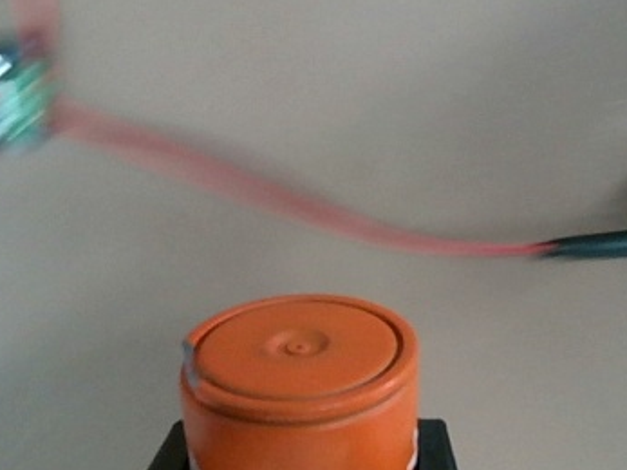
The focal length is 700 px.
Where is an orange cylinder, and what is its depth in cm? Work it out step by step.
Position in the image: (299, 384)
Edges: (190, 456), (414, 456)
Span in the image = 414 - 190 = 224 px
True span ≈ 4.0 cm
Depth = focal length × true span / span in the image = 700 × 4.0 / 224 = 12.5 cm
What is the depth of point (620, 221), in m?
0.280
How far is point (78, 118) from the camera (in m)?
0.241
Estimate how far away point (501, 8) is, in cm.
25.5
